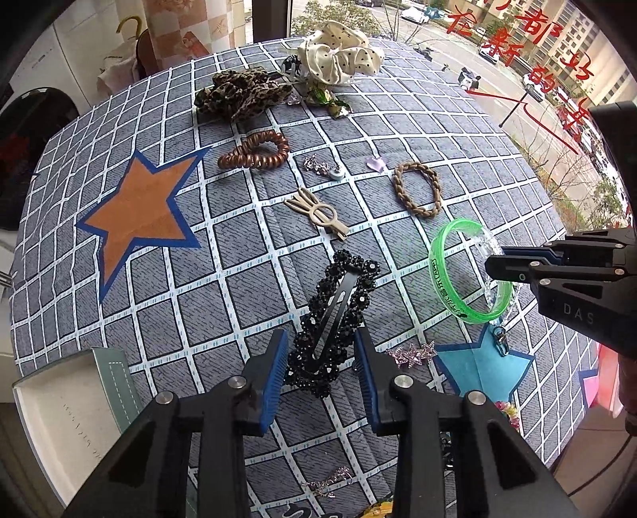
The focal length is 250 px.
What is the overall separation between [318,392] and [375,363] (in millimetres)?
54

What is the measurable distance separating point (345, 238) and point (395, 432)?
0.140 m

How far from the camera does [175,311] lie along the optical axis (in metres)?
0.151

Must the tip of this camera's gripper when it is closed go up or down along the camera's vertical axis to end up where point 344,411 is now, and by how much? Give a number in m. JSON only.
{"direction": "down", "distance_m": 0.057}

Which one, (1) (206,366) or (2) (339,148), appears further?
(2) (339,148)

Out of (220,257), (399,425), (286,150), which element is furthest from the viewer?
(286,150)

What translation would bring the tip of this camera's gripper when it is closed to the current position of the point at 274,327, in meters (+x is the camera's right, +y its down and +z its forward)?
(-0.030, 0.001, 0.025)

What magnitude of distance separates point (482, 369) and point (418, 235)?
12.6 centimetres

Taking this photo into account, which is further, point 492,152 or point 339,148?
point 492,152

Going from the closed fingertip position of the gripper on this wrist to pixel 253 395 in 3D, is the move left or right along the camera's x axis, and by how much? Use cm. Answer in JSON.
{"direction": "left", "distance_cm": 2.2}

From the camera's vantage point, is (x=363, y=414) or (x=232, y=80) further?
(x=232, y=80)

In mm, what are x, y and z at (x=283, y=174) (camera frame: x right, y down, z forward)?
(-30, -80, 189)

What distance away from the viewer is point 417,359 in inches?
6.18

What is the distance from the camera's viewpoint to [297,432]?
0.137 m

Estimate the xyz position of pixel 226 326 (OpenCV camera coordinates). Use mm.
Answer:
(-63, 36, 153)

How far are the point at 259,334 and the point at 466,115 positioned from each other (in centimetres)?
38.8

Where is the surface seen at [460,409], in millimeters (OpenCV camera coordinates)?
(45, 44, 60)

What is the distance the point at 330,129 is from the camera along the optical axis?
0.213m

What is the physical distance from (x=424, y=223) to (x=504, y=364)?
148 mm

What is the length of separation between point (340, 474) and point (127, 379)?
6.49 inches

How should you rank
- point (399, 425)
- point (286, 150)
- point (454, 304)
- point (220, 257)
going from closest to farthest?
point (399, 425)
point (454, 304)
point (220, 257)
point (286, 150)

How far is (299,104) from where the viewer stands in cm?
22.2

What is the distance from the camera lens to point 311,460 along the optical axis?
13.1 cm

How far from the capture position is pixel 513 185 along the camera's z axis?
0.753ft

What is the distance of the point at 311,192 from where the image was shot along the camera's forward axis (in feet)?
0.608

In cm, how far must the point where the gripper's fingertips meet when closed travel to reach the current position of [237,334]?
5.9

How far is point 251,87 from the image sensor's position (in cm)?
18.4
